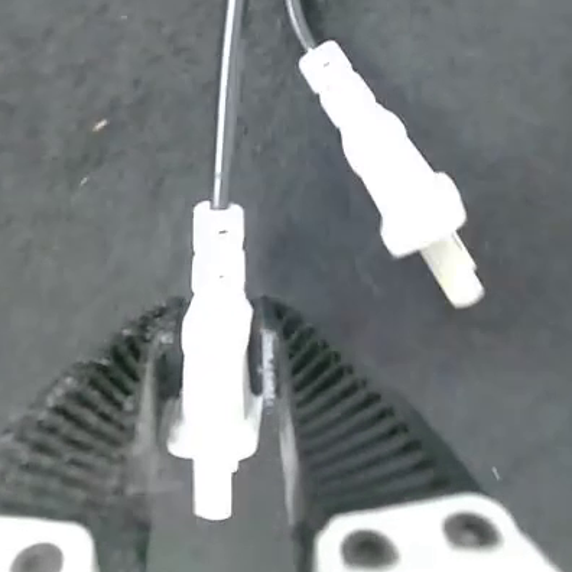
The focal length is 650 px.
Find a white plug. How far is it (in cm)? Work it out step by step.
Location: (418, 198)
Edges: (339, 45), (464, 307)
Span in pixels = sqrt((464 - 339)^2 + (307 - 45)^2) = 290 px
Actual span ≈ 5.4 cm
Depth = focal length * actual span / span in pixels = 650 * 5.4 / 290 = 12.1 cm
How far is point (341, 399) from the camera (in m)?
0.102
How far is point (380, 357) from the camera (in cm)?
15.1
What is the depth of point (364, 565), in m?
0.073
